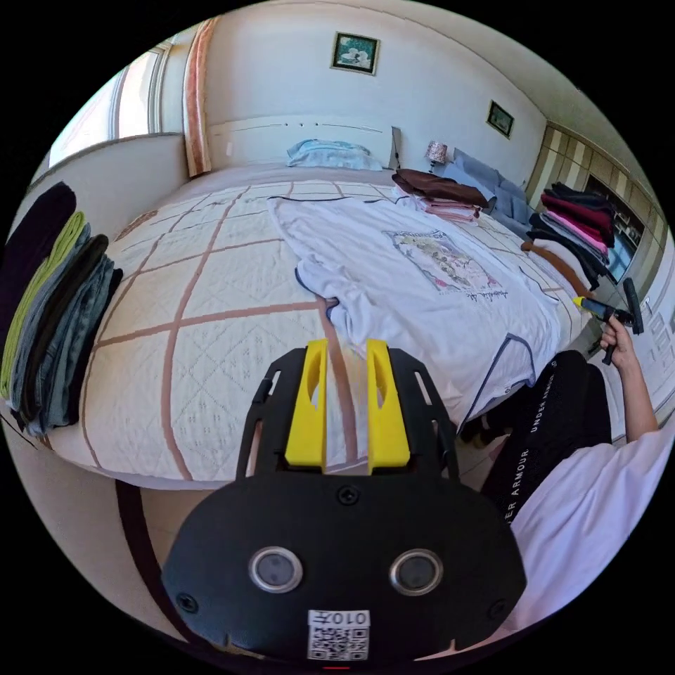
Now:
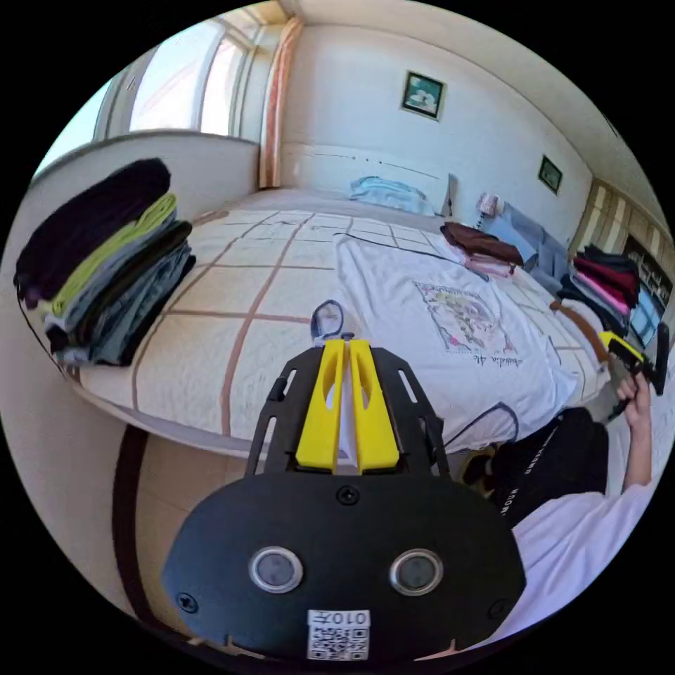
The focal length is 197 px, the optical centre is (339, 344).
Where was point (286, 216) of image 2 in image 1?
[218, 196]
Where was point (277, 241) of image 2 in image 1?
[207, 225]
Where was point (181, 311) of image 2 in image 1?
[108, 340]
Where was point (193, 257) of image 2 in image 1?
[119, 271]
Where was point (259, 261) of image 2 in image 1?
[186, 253]
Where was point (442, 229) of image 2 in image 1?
[395, 178]
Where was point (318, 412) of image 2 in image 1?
moved
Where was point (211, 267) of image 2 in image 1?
[136, 276]
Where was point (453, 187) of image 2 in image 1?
[398, 139]
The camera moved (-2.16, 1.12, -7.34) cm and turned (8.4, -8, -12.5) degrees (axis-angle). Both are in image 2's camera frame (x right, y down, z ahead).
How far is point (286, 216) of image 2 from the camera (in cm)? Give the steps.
Match in image 1: (218, 196)
Lens distortion: too large to triangulate
Depth by eye: about 75.9 cm
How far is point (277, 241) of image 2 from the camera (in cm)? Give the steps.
Match in image 1: (207, 225)
Lens distortion: too large to triangulate
Depth by eye: about 53.8 cm
